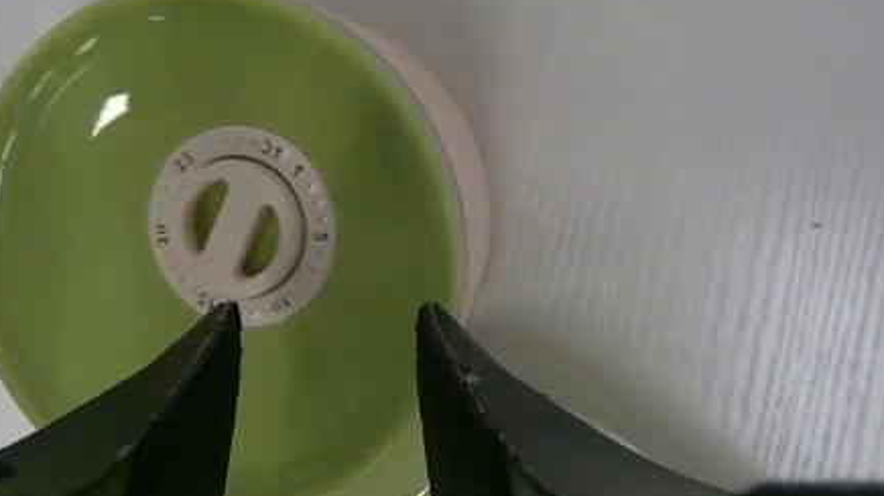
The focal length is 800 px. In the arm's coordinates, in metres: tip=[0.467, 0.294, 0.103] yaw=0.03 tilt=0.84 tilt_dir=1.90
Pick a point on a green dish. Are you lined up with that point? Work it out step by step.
Green dish: pixel (161, 64)
Going straight down, the gripper lands at: (348, 299)
Error right in the image ≈ -0.040 m
Error up in the image ≈ 0.049 m
Image right, in the arm's axes = (cos(yaw), sin(yaw)) = (cos(0.03), sin(0.03)) = (1.000, 0.030)
Image up, in the arm's axes = (-sin(yaw), cos(yaw)) = (-0.030, 1.000)
Move = error right × image right + error up × image up = -0.040 × (1.000, 0.030) + 0.049 × (-0.030, 1.000) = (-0.041, 0.048) m
New position = tip + move = (0.467, 0.294) + (-0.041, 0.048) = (0.426, 0.342) m
Distance to move = √((-0.041)² + 0.048²) = 0.063 m
Lined up (within 0.02 m)? 0.063 ≥ 0.02, so no
